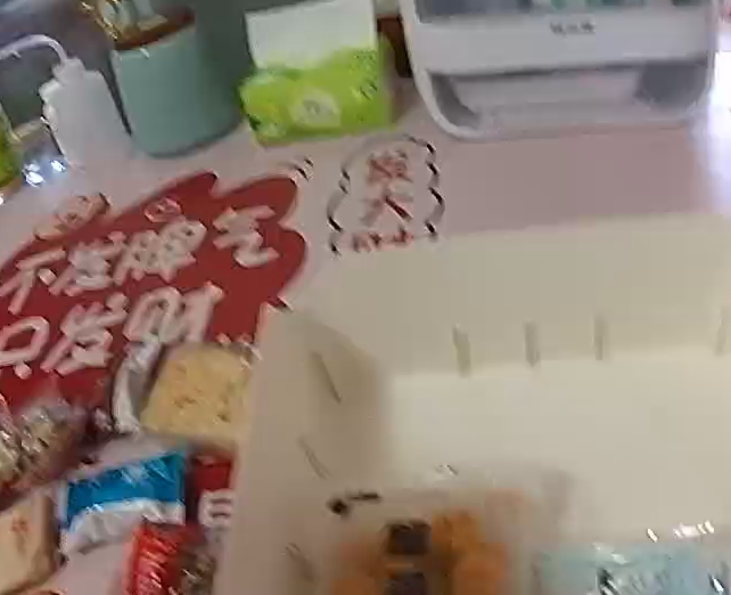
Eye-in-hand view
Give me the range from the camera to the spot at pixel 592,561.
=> 25.5 cm
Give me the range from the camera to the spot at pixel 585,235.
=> 32.0 cm
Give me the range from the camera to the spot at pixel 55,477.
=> 39.1 cm
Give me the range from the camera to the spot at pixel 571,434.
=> 33.4 cm
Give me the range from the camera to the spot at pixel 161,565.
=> 29.4 cm
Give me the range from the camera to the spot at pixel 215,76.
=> 67.8 cm
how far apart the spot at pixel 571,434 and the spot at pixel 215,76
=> 52.2 cm
